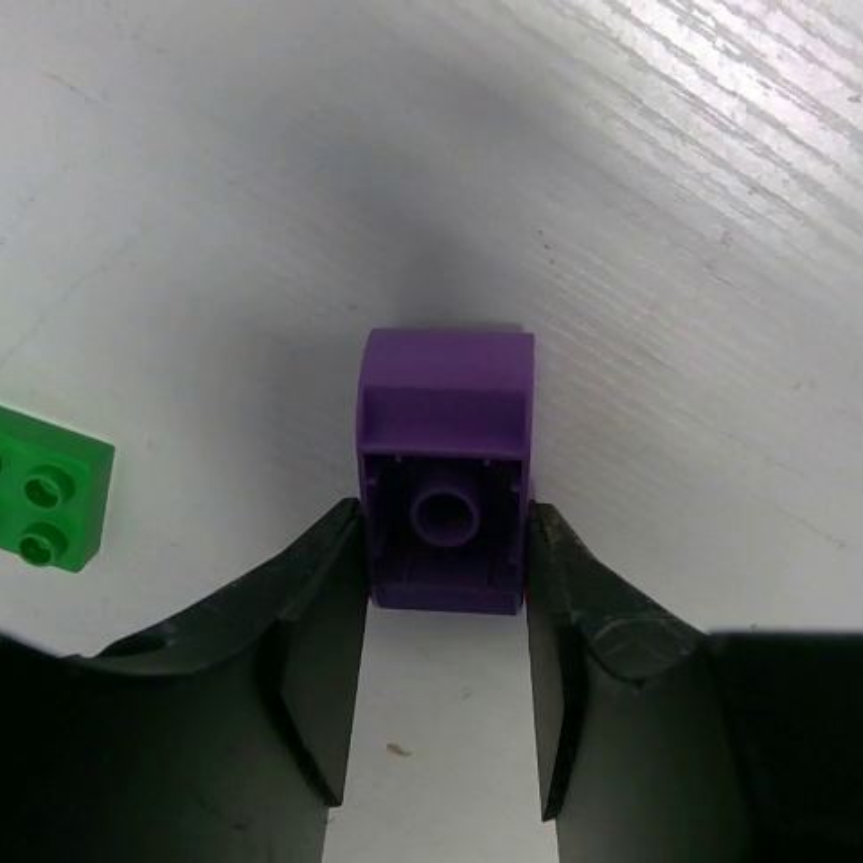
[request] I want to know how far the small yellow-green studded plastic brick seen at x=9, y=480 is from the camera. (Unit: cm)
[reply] 15.2 centimeters
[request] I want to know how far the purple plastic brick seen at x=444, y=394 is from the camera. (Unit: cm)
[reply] 12.2 centimeters
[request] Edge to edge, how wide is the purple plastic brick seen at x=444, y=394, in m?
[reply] 0.030 meters
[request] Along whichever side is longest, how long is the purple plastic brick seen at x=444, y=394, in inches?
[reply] 2.2 inches
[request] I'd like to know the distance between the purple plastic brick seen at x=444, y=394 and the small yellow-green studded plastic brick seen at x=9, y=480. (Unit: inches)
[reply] 4.0 inches
